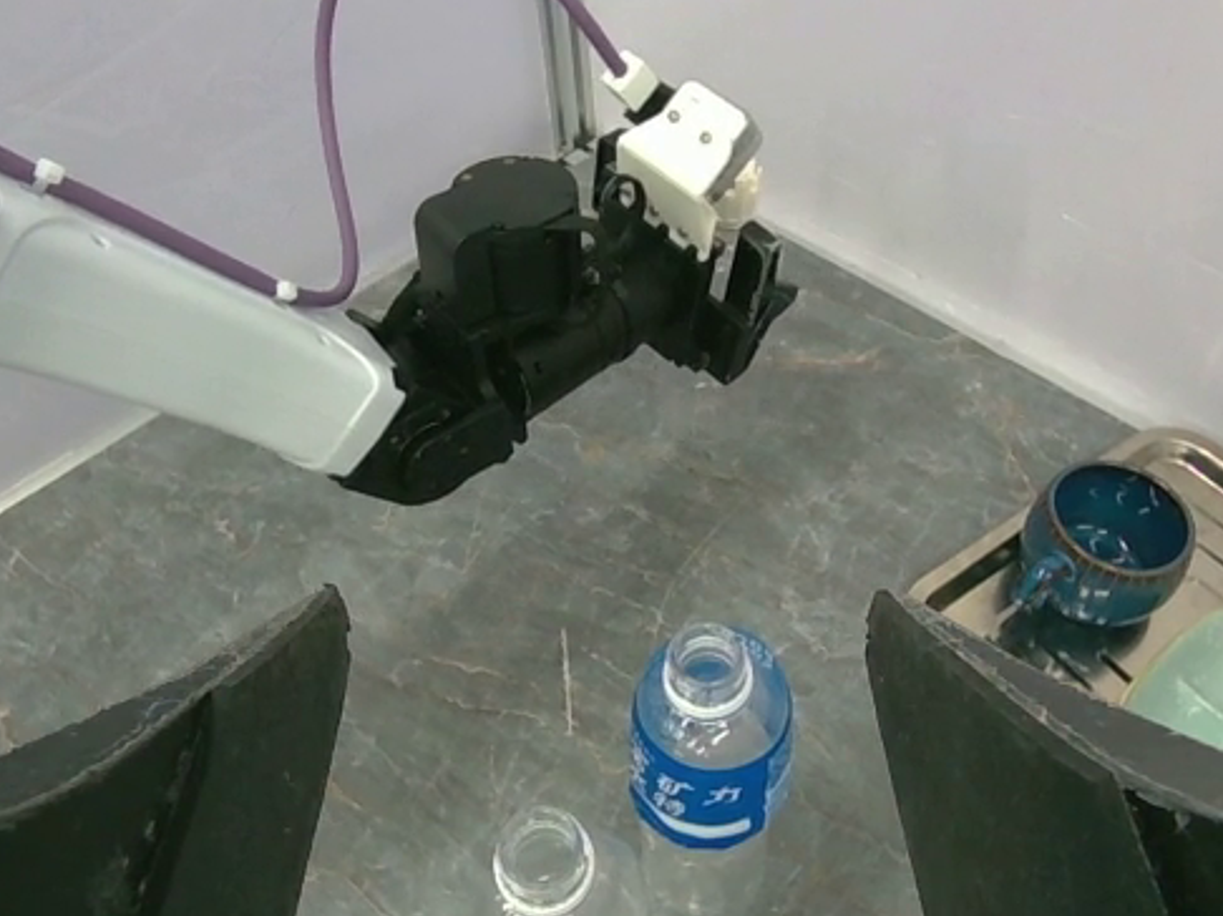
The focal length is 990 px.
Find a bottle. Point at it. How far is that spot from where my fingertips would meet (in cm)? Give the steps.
Where the fingertips would meet: pixel (606, 620), depth ≈ 14.9 cm
Bottle: pixel (710, 738), depth ≈ 34.0 cm
Forward = object depth − fingertip depth = 34.0 − 14.9 = 19.1 cm
Right of the fingertips ≈ 3.4 cm
Down from the fingertips ≈ 6.8 cm
Distance = √(forward² + right² + down²) = √(19.1² + 3.4² + 6.8²) = 20.6 cm
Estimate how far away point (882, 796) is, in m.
0.51
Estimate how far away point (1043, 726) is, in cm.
9.3
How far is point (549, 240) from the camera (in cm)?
41.7
